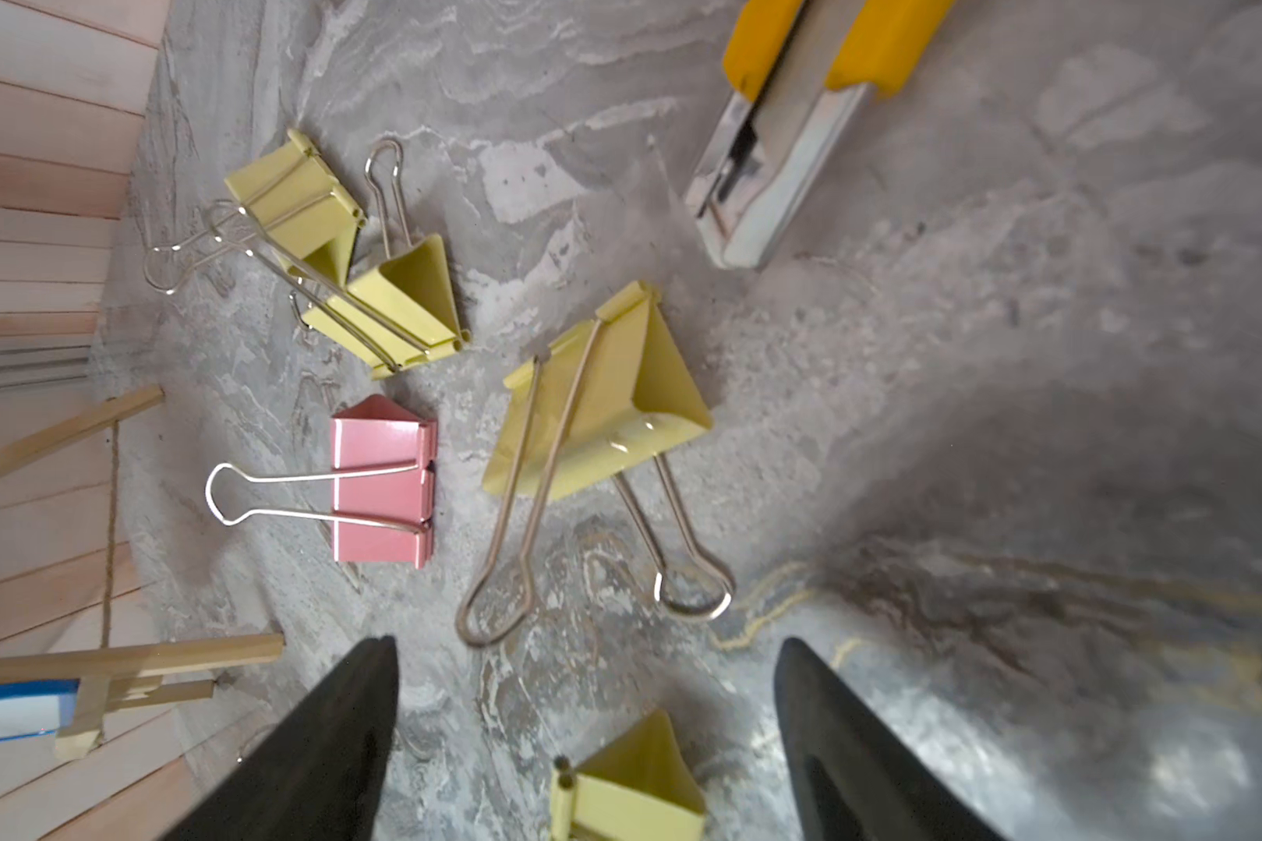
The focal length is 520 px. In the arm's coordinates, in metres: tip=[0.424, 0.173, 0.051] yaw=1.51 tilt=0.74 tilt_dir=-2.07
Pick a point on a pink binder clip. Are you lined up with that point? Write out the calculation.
Pink binder clip: pixel (383, 456)
Spot straight below the gripper: (685, 580)
Offset right in the image ≈ -0.103 m
Offset up in the image ≈ 0.009 m
Image right, in the arm's axes = (cos(yaw), sin(yaw)) = (cos(1.51), sin(1.51)) = (0.061, 0.998)
Image up, in the arm's axes = (-sin(yaw), cos(yaw)) = (-0.998, 0.061)
Move = offset right · image right + offset up · image up = -0.103 · (0.061, 0.998) + 0.009 · (-0.998, 0.061) = (-0.015, -0.102) m
New position = tip + move = (0.424, 0.173) + (-0.015, -0.102) = (0.409, 0.071) m
Length of the move = √((-0.015)² + (-0.102)²) = 0.103 m
Lined up (within 0.02 m)? 0.103 ≥ 0.02, so no
